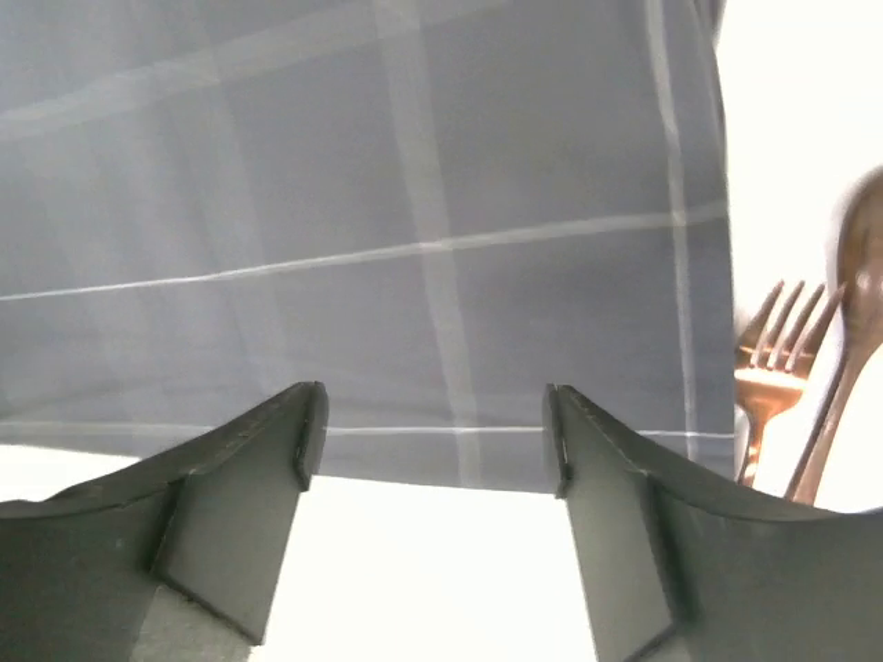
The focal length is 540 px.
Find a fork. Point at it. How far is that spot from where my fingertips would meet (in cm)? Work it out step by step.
Where the fingertips would meet: pixel (432, 396), depth ≈ 14.9 cm
Fork: pixel (774, 368), depth ≈ 20.9 cm
Ahead = object depth − fingertip depth = 20.9 − 14.9 = 6.0 cm
Right of the fingertips ≈ 13.1 cm
Down from the fingertips ≈ -0.3 cm
Straight-line distance = √(ahead² + right² + down²) = √(6.0² + 13.1² + (-0.3)²) = 14.4 cm
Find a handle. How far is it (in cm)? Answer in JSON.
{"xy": [810, 468], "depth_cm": 21.7}
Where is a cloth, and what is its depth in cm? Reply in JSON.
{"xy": [431, 207], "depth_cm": 23.2}
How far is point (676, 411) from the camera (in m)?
0.227
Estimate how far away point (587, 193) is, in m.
0.209
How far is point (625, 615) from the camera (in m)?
0.089
